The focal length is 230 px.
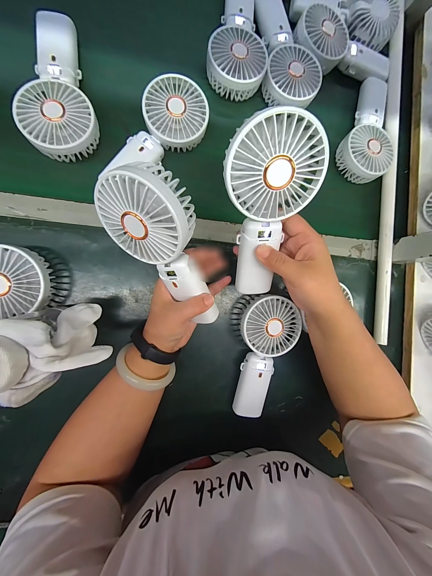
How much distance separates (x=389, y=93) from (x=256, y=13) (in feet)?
0.848

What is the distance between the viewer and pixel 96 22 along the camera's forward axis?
339 mm

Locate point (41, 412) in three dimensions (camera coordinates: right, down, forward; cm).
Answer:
(-24.5, 17.5, 32.5)

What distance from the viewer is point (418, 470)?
0.738 ft

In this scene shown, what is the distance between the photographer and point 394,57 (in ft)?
1.326

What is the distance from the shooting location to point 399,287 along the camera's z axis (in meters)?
0.426

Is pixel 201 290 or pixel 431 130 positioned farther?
pixel 431 130

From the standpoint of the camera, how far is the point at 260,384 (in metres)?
0.343

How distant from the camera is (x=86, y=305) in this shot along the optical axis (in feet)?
0.831

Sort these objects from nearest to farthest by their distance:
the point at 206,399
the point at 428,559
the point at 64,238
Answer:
the point at 428,559 < the point at 64,238 < the point at 206,399

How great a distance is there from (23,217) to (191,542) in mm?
392

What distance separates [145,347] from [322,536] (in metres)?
0.231

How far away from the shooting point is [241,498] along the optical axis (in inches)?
8.41

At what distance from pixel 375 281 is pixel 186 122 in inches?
15.73

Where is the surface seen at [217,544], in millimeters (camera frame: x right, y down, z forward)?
(1, 203, 184)

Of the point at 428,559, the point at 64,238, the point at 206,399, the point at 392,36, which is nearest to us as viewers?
the point at 428,559

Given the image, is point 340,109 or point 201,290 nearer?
point 201,290

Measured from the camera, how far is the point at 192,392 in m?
0.343

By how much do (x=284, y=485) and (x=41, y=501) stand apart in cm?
23.9

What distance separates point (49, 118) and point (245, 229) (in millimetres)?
277

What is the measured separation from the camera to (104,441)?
10.15 inches

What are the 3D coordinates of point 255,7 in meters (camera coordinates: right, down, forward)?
(0.061, -0.433, 0.357)

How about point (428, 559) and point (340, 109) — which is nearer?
point (428, 559)
